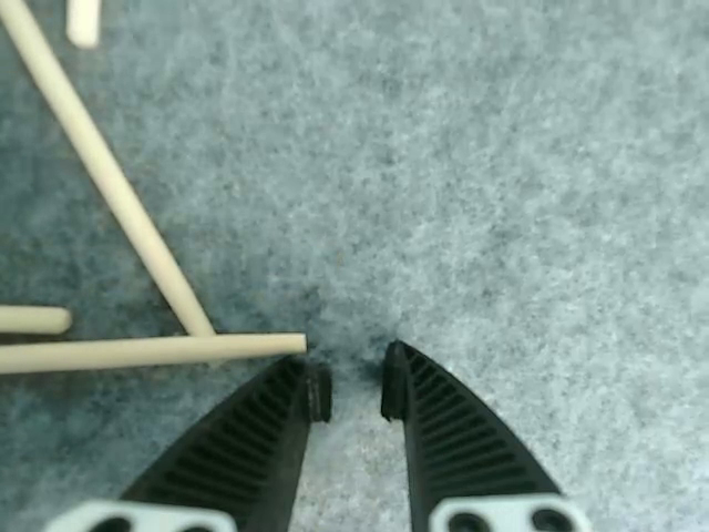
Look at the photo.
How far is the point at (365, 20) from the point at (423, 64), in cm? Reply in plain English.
I get 1.6 cm.
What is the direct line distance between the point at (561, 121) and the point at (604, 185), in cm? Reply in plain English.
~1.8 cm
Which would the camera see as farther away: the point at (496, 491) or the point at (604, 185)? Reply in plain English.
That's the point at (604, 185).
